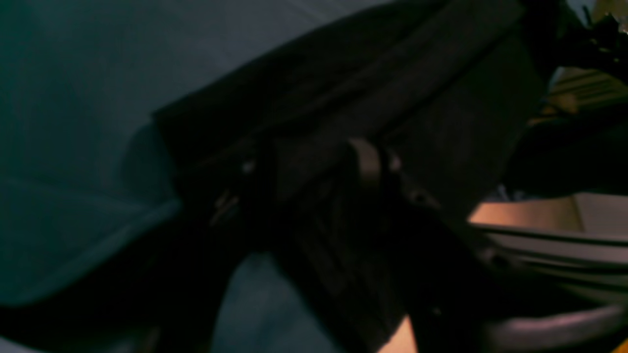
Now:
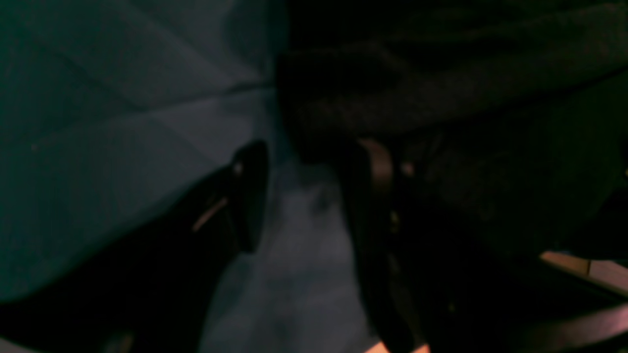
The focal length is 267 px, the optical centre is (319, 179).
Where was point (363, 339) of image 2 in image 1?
out of view
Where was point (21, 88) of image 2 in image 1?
out of view
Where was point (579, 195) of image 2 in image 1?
[483, 169]
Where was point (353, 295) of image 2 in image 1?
[314, 326]
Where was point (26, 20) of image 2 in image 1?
out of view
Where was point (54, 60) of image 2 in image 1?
out of view
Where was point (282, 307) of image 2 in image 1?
out of view
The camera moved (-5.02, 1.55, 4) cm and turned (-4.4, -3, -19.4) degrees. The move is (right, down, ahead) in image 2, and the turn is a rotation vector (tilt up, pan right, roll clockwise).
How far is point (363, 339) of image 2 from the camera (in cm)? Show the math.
Same point in image 1: out of view, so can't triangulate
Estimated depth ≈ 18.5 cm
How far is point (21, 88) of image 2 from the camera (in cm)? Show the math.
Same point in image 1: out of view, so can't triangulate
Estimated depth ≈ 9.3 cm
